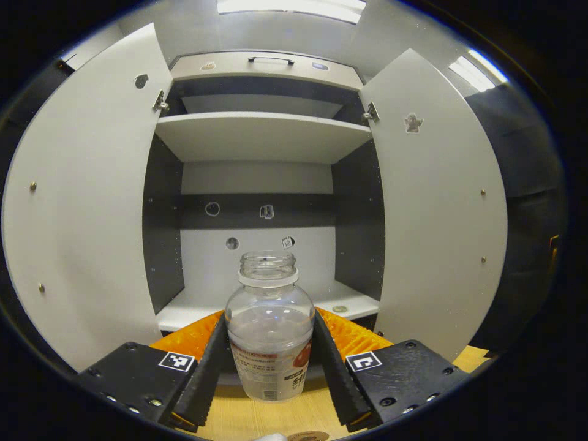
I need to know if the open grey cabinet at pixel 260,138 is closer than 690 millimetres to the camera. -> Yes
How far does the camera sit from point 295,201? Roughly is fine. -> 577 millimetres
Estimate, in the real 3D scene, the distance from point 295,201 to the open grey cabinet at pixel 260,138. Roughly is fine. -> 241 millimetres
Check whether the distance from the camera to point 215,200 is below 300 millimetres. -> No
How big is the depth gap between point 420,147 and point 343,350? Roughly is fine. -> 175 millimetres
